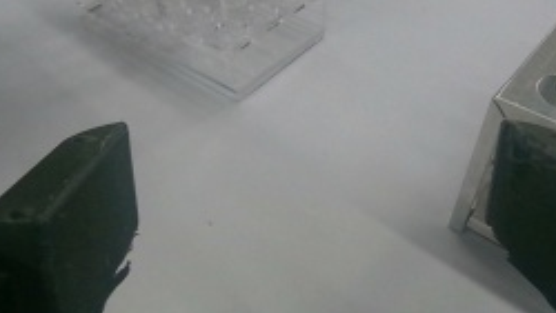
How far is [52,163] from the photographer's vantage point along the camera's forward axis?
82mm

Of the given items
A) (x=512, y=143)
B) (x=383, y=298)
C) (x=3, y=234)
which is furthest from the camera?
(x=383, y=298)

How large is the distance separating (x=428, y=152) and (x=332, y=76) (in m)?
0.075

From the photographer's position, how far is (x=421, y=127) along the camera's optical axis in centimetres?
25.0

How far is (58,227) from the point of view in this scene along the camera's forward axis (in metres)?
0.069

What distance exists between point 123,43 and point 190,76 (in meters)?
0.061

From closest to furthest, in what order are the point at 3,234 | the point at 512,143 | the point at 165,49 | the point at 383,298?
the point at 3,234, the point at 512,143, the point at 383,298, the point at 165,49

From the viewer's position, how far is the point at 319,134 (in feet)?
0.817

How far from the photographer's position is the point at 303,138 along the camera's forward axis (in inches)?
9.72

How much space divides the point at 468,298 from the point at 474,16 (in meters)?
0.206

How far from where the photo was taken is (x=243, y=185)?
0.228 m

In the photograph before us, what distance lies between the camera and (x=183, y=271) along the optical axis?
0.647 ft

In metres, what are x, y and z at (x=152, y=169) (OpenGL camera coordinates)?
(-0.061, -0.006, -0.236)

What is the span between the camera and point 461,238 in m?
0.203

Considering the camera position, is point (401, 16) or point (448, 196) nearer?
point (448, 196)

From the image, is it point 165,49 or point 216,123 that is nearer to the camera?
point 216,123

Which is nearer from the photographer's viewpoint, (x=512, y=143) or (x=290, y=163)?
(x=512, y=143)

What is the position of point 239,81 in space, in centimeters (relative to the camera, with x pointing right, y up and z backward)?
(-2.1, 4.2, -26.8)

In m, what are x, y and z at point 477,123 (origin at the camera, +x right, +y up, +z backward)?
(0.103, 0.017, -0.250)

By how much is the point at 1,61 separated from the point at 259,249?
219mm

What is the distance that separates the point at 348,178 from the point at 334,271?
5.0 cm

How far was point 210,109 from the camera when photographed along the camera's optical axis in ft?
0.868

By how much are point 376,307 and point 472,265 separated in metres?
0.044
